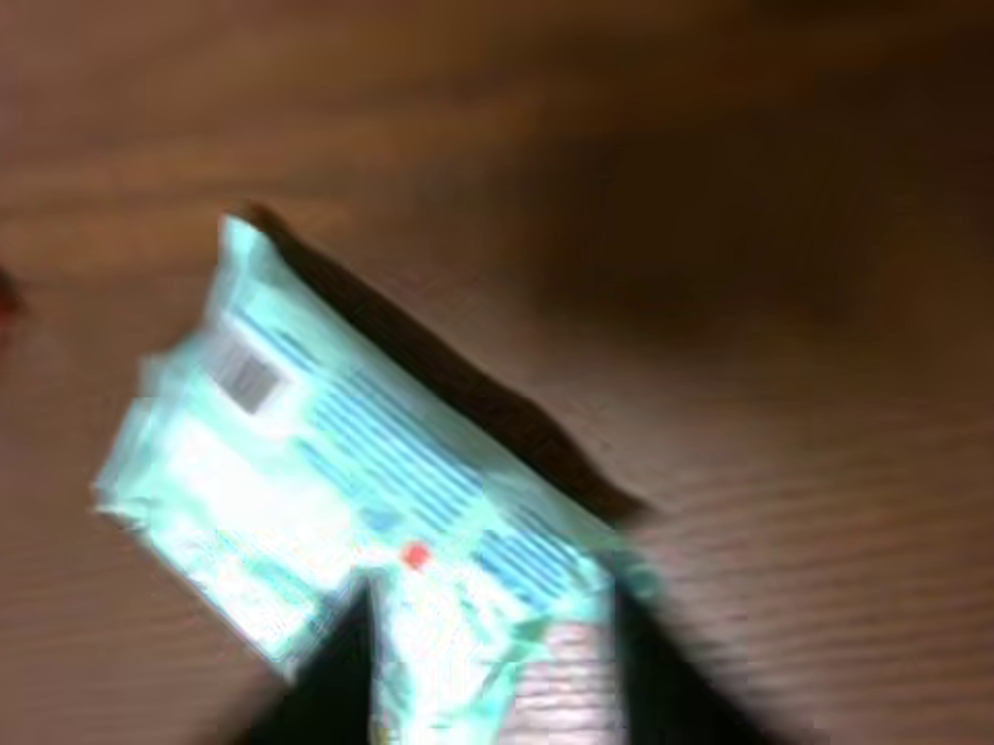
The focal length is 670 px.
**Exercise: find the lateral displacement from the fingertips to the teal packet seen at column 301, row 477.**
4.1cm left.

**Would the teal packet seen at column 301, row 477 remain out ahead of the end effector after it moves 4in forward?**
No.

